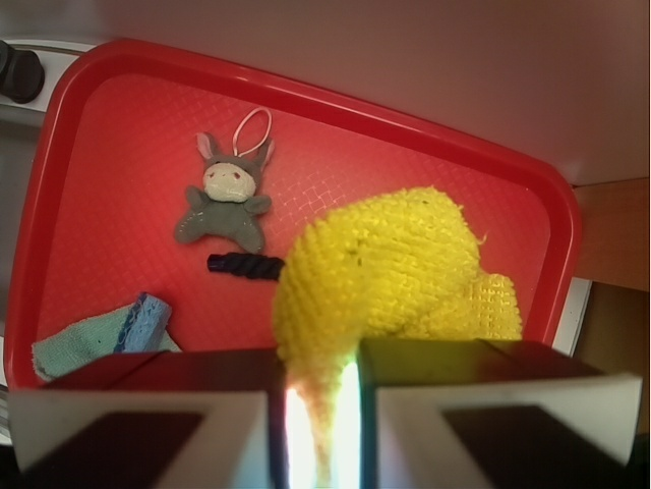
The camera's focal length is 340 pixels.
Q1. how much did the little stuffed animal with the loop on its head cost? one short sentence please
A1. i can't tell its price from the photo.

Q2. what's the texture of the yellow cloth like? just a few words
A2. bumpy, ribbed knit

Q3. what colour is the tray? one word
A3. red

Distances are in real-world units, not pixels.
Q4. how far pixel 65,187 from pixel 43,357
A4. approx. 4.8 inches

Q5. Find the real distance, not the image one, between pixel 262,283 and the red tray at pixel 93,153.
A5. approx. 6.2 inches

